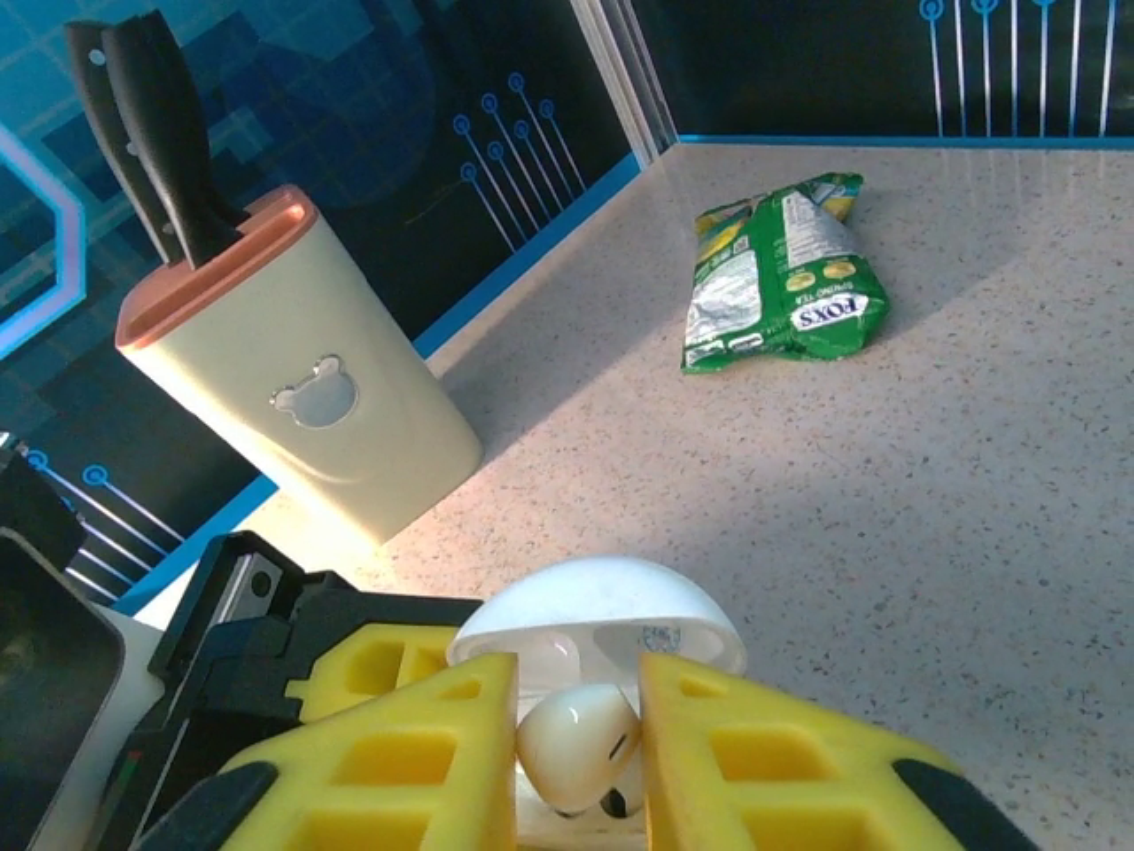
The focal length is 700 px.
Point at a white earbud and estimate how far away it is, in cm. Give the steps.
Location: (576, 745)
Endpoints: (551, 694), (608, 792)
Size in the image = sqrt((608 - 551)^2 + (792 - 694)^2) = 113 px
Real size: about 1.5 cm
Distance = focal length * real size / size in the image = 700 * 1.5 / 113 = 9.3 cm
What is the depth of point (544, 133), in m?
0.715
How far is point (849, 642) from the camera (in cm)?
29.7
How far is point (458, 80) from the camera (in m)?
0.646
